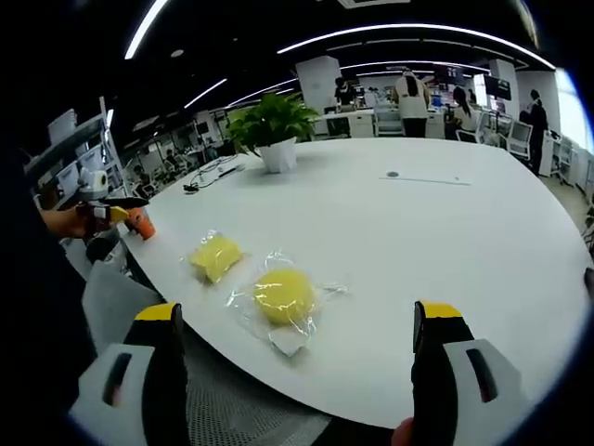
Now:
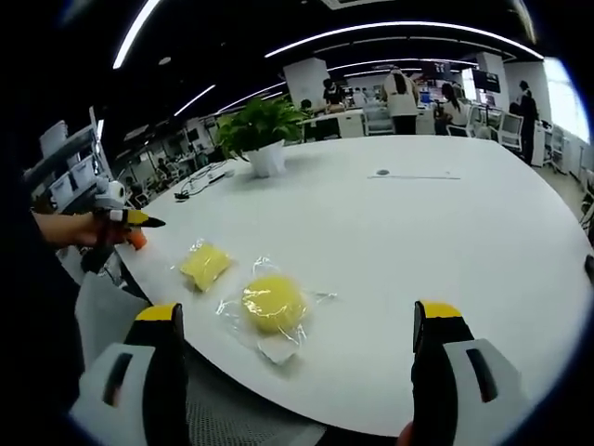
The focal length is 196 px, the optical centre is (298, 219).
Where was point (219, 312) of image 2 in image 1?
[229, 303]
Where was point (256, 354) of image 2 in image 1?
[266, 345]
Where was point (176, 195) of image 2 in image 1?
[185, 187]
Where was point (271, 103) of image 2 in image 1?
[284, 101]
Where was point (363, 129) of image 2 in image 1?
[373, 130]
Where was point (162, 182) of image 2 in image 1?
[170, 173]
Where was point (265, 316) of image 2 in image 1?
[277, 308]
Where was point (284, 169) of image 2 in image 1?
[296, 166]
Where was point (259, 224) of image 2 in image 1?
[270, 219]
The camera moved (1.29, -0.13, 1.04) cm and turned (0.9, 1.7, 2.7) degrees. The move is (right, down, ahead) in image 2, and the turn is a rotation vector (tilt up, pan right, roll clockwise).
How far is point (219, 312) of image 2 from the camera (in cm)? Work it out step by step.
In image 1: (229, 303)
Lens distortion: too large to triangulate
Estimated depth ≈ 27.3 cm
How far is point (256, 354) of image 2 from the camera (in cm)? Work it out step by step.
In image 1: (266, 345)
Lens distortion: too large to triangulate
Estimated depth ≈ 20.2 cm
